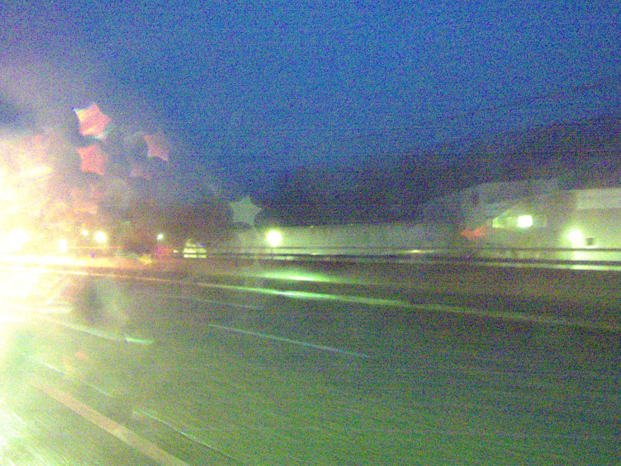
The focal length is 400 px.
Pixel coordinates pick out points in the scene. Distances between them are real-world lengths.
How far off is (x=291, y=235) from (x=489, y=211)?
108 feet

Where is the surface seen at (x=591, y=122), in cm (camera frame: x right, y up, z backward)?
(693, 267, -1059)

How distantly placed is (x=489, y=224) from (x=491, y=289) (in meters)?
57.0

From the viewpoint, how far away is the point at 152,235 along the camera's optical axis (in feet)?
218

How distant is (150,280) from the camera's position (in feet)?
44.5

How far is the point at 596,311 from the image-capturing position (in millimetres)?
6628

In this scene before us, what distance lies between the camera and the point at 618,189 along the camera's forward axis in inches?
1425

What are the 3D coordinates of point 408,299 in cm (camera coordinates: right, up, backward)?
(195, -129, -829)

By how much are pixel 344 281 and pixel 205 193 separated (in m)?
45.9

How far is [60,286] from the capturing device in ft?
42.3

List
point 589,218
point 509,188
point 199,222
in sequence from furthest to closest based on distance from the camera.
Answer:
point 509,188 → point 199,222 → point 589,218

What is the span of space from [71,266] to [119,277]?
14.7 feet

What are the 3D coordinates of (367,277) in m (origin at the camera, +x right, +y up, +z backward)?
(1.23, -0.95, -8.98)

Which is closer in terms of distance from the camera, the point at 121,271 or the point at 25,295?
the point at 25,295

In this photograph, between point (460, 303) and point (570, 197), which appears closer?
point (460, 303)

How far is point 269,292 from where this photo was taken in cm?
1051

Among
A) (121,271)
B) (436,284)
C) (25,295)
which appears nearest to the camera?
(436,284)

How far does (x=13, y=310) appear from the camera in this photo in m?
8.43

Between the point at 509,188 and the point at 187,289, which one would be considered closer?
the point at 187,289

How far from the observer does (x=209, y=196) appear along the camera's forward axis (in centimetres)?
5216

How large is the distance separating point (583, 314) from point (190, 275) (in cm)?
1005

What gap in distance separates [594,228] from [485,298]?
35683 mm

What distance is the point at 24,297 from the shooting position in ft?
34.3
